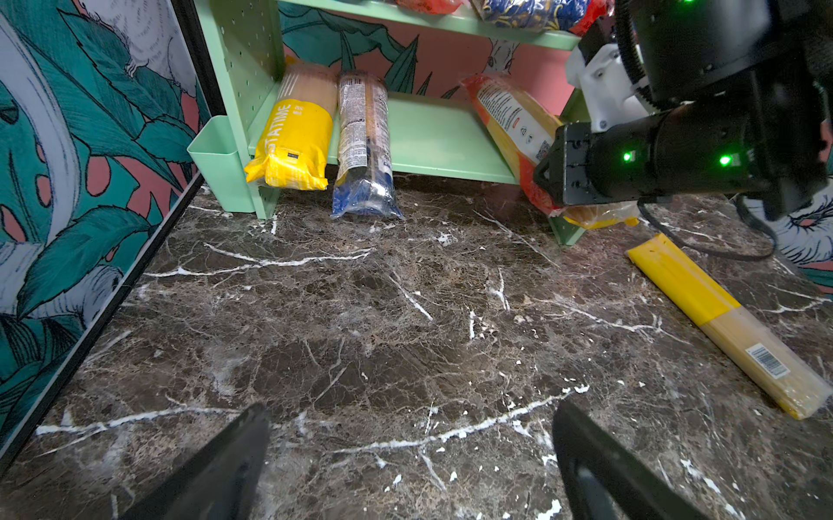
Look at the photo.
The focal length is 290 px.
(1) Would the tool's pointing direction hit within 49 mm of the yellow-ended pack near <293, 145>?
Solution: no
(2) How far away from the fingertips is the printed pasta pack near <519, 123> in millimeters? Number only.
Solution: 371
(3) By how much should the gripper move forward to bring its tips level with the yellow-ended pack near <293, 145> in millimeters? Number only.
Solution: 252
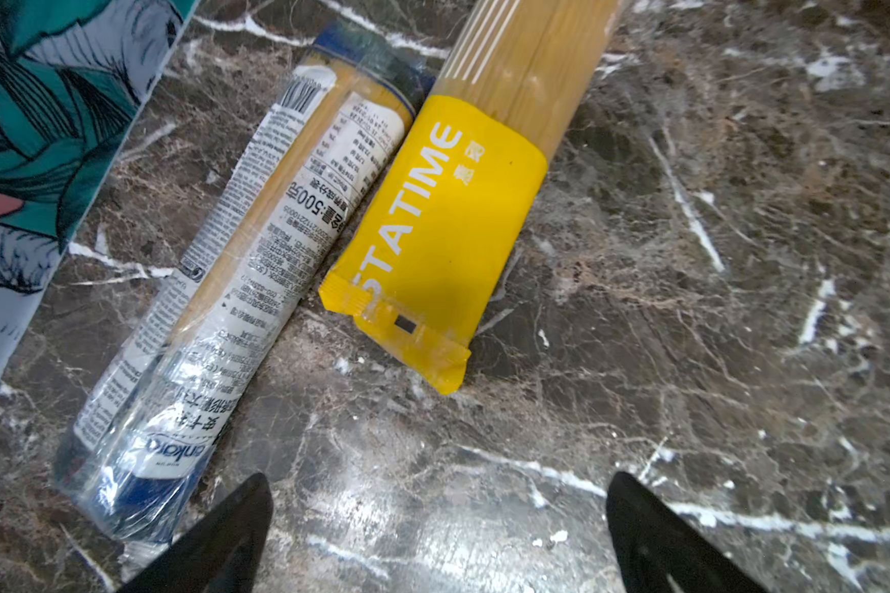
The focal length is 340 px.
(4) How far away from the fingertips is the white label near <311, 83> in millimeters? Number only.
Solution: 197
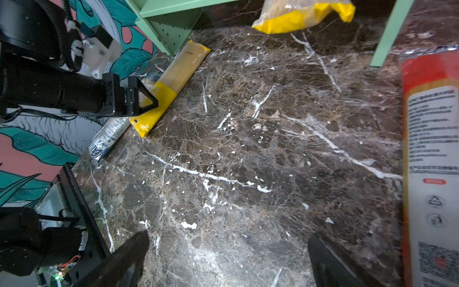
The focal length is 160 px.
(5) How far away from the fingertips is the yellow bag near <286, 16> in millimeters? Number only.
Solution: 173
